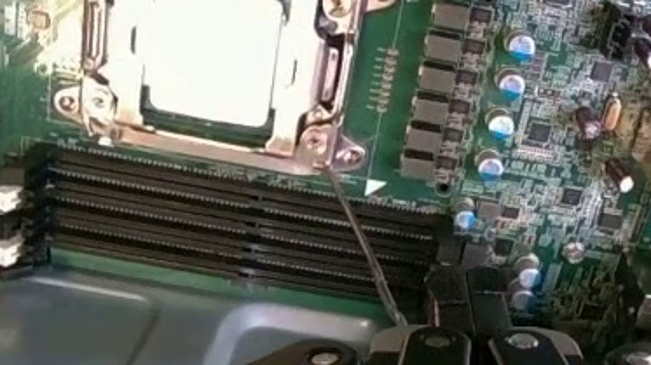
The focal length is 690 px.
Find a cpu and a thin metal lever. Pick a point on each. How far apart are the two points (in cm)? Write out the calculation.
Cpu: at (212, 49), depth ≈ 21.0 cm
Thin metal lever: at (365, 248), depth ≈ 23.1 cm
Difference in the image plane ≈ 8.0 cm
Depth difference = 23.1 - 21.0 = 2.1 cm
Total distance = √(difference in the image plane² + depth difference²) = √(8.0² + 2.1²) = 8.3 cm
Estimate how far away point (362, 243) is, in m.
0.23
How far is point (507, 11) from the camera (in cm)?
21.4
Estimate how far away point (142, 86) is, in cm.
21.5
